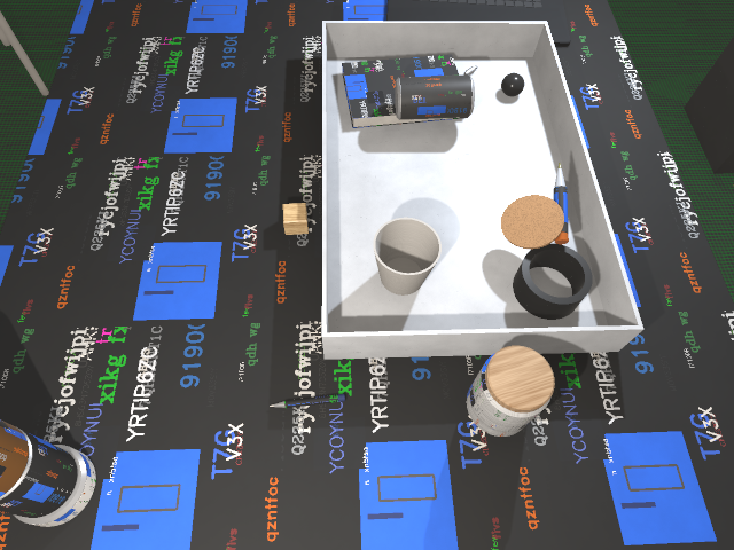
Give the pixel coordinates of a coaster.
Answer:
(532, 221)

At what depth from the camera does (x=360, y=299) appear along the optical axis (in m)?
0.77

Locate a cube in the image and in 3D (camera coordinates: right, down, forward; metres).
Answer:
[295, 219], at (-0.104, -0.081, 0.798)

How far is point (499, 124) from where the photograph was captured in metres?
0.95

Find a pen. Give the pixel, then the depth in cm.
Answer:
[311,401], 69.1 cm

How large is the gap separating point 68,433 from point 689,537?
29.49 inches

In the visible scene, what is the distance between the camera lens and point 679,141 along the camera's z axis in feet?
7.13

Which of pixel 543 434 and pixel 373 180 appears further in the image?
pixel 373 180

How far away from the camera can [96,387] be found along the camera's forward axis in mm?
701

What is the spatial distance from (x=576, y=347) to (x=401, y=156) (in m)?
0.41

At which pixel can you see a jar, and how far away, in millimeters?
(510, 391), 597 millimeters

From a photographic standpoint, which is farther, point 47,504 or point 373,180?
point 373,180

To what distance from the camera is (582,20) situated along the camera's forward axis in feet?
3.62

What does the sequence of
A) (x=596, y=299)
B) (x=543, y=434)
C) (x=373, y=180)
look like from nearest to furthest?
(x=543, y=434) → (x=596, y=299) → (x=373, y=180)

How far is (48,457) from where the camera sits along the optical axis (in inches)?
21.84

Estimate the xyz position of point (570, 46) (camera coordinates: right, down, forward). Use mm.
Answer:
(394, -443, 1062)

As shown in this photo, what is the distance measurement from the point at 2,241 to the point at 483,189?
73.0cm

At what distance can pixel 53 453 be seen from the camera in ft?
1.87

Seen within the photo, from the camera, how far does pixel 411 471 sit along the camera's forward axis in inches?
26.06

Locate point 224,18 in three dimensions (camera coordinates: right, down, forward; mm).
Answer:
(-279, -501, 1072)

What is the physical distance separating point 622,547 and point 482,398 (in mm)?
234
